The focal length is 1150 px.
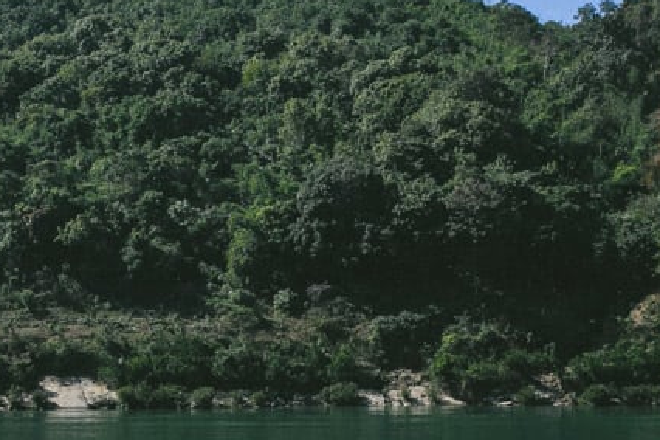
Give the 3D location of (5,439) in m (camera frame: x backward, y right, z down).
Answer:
(-63.19, -17.98, 12.18)

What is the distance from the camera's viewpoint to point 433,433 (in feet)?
218

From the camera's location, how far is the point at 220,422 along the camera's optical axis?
76.0 metres

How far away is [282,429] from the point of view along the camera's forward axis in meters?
69.1

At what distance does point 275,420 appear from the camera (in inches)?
3026

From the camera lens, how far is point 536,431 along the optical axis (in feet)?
219

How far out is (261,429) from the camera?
69319 millimetres

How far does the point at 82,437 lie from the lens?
64674mm

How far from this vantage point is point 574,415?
79043 mm

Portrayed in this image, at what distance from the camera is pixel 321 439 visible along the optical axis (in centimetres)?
6274
